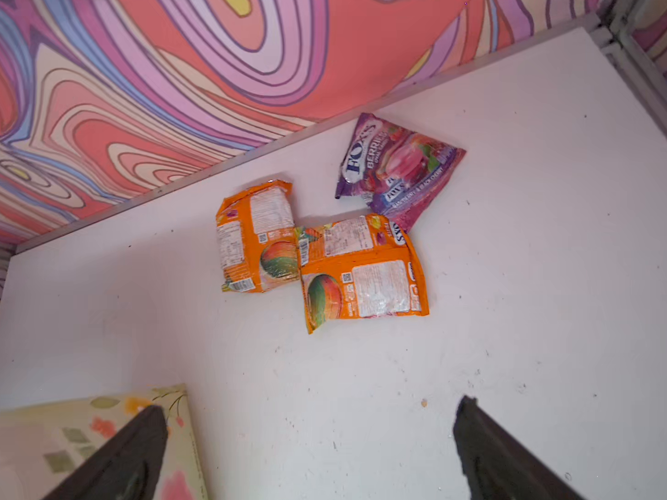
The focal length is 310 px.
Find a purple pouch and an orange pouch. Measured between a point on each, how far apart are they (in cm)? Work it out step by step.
Purple pouch: pixel (397, 165), depth ≈ 38.4 cm
Orange pouch: pixel (361, 265), depth ≈ 37.0 cm
Difference in the image plane ≈ 12.5 cm
Depth difference = 38.4 − 37.0 = 1.4 cm
Straight-line distance = √(difference in the image plane² + depth difference²) = √(12.5² + 1.4²) = 12.6 cm
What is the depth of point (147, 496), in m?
0.085
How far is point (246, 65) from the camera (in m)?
0.432
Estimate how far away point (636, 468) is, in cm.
26.4
